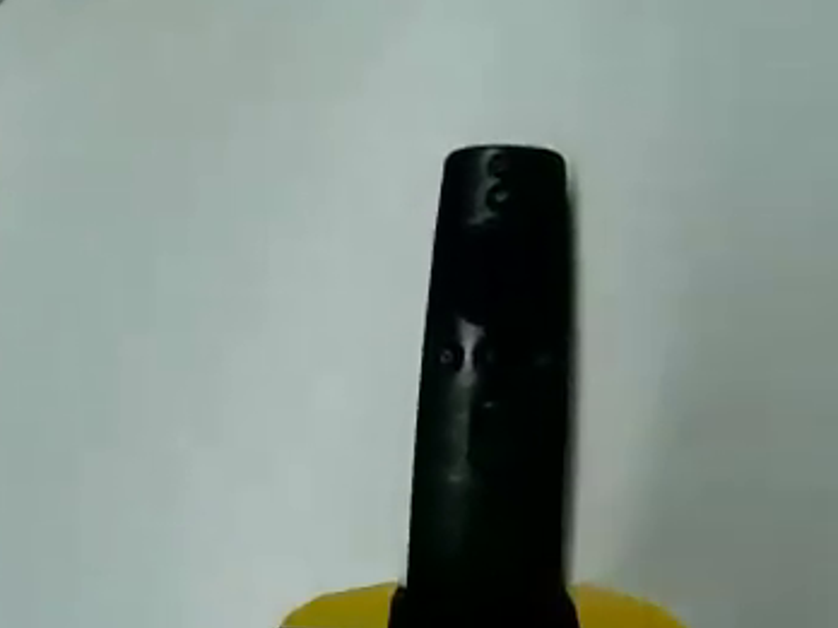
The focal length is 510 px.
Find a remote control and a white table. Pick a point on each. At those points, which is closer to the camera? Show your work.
Remote control: pixel (485, 412), depth ≈ 11.5 cm
White table: pixel (176, 321), depth ≈ 15.4 cm
Compare the depths: 11.5 < 15.4
Answer: remote control
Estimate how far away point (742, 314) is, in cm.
14.6
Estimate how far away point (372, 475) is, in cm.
13.7
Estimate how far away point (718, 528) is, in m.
0.127
